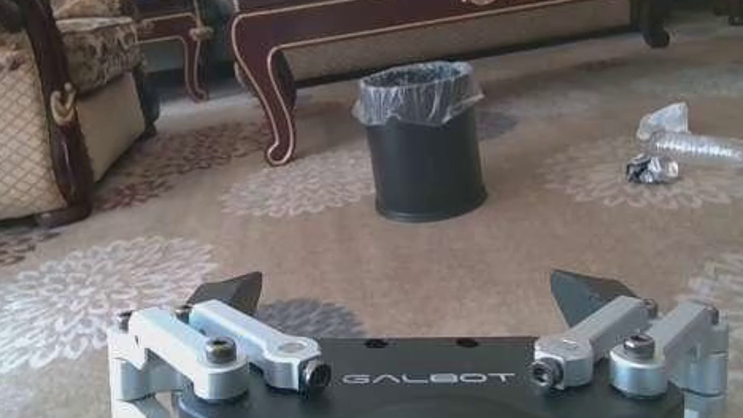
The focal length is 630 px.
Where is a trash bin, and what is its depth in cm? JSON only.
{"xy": [413, 108], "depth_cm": 111.1}
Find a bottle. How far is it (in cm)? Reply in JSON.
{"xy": [681, 147], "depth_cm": 125.6}
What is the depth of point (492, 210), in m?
1.17
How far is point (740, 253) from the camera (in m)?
0.89
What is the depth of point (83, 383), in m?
0.82
